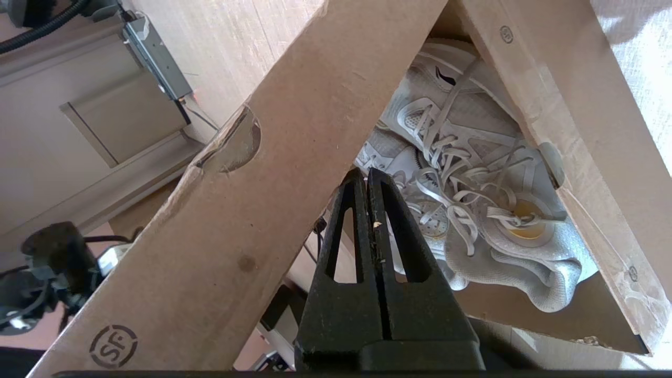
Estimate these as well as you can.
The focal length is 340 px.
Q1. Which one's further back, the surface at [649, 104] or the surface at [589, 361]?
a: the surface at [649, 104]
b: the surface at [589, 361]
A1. b

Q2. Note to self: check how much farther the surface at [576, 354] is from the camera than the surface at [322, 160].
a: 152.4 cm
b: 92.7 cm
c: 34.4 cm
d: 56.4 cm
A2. c

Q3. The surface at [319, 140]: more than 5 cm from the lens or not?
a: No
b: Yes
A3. b

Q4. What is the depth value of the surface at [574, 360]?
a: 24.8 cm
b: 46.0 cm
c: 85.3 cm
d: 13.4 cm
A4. b

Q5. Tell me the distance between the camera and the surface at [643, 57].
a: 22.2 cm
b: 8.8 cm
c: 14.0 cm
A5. a

